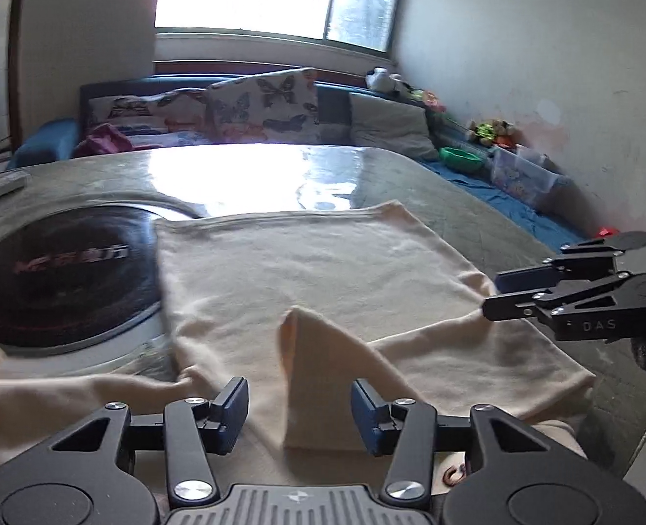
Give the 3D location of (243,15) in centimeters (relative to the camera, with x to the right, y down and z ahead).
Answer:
(-57.0, -194.4, 230.4)

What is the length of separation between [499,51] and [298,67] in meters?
1.53

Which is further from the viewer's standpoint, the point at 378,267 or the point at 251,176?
the point at 251,176

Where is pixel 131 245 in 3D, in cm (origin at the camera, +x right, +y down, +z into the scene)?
(-17.7, -1.9, 30.4)

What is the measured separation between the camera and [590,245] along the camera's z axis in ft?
0.79

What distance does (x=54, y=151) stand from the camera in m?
0.97

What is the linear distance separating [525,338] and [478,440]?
221mm

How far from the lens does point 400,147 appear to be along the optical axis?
2.17 meters

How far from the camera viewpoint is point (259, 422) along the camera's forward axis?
0.538 feet

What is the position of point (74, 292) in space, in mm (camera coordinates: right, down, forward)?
(-194, 19, 235)

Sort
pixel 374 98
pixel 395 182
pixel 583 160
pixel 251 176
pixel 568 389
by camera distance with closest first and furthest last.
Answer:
pixel 568 389
pixel 251 176
pixel 395 182
pixel 583 160
pixel 374 98

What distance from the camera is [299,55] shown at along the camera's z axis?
8.381 feet

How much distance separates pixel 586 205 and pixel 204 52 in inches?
105.99

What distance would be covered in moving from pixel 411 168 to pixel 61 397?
66.7 centimetres

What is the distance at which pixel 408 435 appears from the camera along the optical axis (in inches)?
3.26

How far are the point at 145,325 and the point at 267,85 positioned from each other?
1878 mm

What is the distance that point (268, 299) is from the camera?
255mm

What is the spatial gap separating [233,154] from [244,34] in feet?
7.70

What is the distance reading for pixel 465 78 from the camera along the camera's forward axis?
234.3 centimetres

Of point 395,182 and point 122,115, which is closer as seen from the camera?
point 395,182

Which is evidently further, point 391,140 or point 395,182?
point 391,140

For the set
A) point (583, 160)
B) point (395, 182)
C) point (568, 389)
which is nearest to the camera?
point (568, 389)

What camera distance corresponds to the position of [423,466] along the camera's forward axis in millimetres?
67
